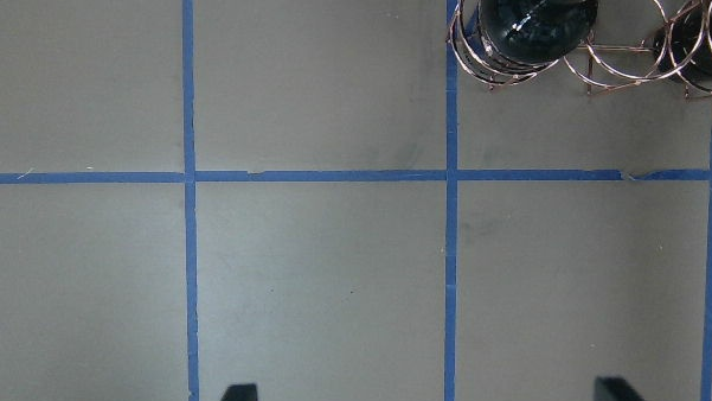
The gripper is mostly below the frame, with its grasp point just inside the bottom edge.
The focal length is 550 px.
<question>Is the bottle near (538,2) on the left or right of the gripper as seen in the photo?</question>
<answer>right</answer>
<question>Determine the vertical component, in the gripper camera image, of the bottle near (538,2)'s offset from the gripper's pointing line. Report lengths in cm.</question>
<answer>up by 15.0</answer>
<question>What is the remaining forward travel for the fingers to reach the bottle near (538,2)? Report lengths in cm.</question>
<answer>16.5</answer>
